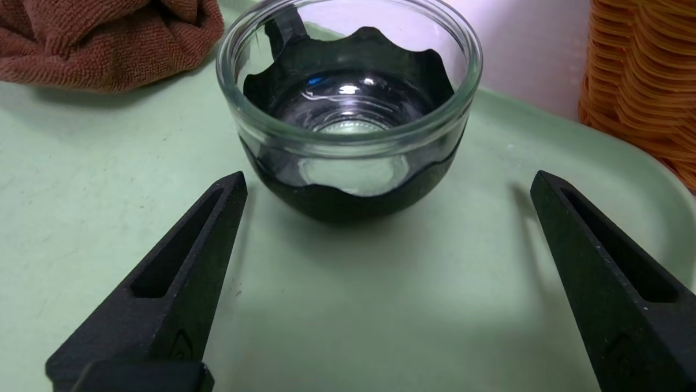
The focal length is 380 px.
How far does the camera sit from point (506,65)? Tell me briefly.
That's 19.0 cm.
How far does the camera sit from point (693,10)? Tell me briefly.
That's 8.6 cm.
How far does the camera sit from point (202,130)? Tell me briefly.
That's 16.1 cm.
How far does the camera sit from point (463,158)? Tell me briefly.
That's 14.9 cm.
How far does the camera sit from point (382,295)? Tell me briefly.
That's 11.8 cm.
